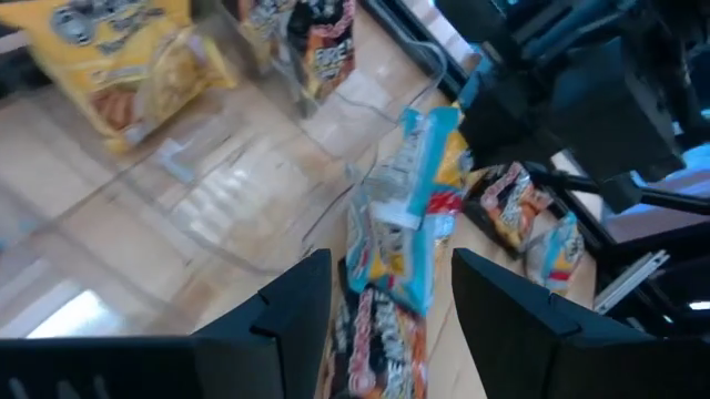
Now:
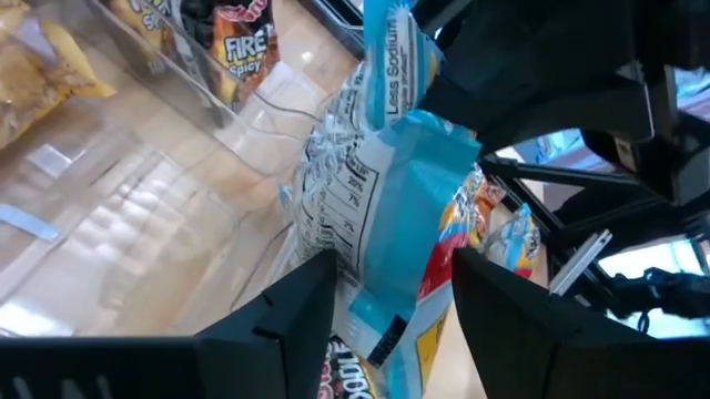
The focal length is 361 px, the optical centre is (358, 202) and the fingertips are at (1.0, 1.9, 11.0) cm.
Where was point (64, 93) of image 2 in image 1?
[206, 84]
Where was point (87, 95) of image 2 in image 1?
[218, 86]
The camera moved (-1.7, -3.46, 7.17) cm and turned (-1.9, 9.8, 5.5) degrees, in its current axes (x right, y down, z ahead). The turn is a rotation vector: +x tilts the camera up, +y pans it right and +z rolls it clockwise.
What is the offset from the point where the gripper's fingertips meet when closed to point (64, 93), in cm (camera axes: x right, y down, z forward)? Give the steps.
Same point in image 1: (206, 84)
Lens distortion: small
With the camera's turn undone = (206, 84) rotated by (1.9, -9.8, -5.5) degrees = (112, 78)
Parallax in x = 112 − 64 = 48 px
Pixels from centre = 112 − 358 = -246 px
Depth = (focal length × move right − pixels from centre × move ahead) / parallax = (361 × (-1.7) − (-246) × 7.17) / 48 = (-613.7 − (-1763.82)) / 48 = 1150.12 / 48 = 24.0 cm
Right of the camera ≈ -19.8 cm
Down from the camera ≈ -7.4 cm
Offset = (right, down, depth) − fingertips = (-19.8, -7.4, 24.0) − (1.0, 1.9, 11.0) = (-20.8, -9.3, 13.0) cm
Between the fingers? no
